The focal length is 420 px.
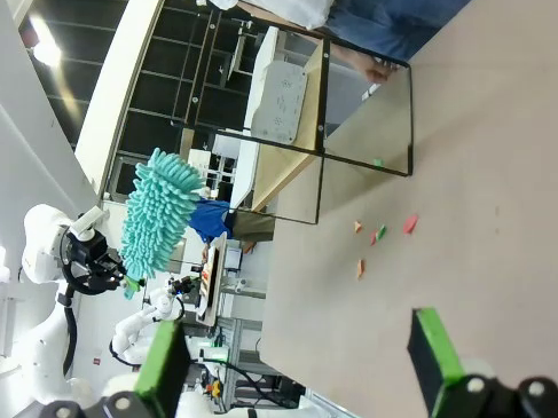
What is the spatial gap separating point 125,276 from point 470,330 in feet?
2.179

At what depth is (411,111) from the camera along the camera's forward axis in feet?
2.058

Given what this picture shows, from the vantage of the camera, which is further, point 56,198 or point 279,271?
point 56,198

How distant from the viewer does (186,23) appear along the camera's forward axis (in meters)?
5.272

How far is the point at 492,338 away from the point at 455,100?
1.037 ft

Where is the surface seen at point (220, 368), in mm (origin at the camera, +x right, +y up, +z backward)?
(-347, -948, -2314)

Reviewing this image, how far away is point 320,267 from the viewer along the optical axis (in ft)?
2.967

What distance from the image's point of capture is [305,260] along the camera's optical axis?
1013mm

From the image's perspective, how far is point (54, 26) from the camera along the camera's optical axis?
470.7cm

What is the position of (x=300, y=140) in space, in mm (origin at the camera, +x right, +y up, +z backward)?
(33, 105, -624)

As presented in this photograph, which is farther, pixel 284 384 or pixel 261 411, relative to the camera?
pixel 284 384

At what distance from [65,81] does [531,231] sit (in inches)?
222.74

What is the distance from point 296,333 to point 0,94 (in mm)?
2513

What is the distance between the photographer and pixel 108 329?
4.931 metres

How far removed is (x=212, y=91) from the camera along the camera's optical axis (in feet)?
13.226

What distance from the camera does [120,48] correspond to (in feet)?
16.510

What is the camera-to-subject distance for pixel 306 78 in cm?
65.9

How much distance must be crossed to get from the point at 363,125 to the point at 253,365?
6.543ft

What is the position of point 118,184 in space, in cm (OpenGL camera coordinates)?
(-214.4, 32.2, -522.5)

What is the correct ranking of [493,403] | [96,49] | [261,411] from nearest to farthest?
[493,403] → [261,411] → [96,49]

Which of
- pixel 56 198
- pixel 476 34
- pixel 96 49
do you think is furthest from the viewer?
pixel 96 49

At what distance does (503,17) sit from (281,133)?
14.88 inches

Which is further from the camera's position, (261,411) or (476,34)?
(261,411)
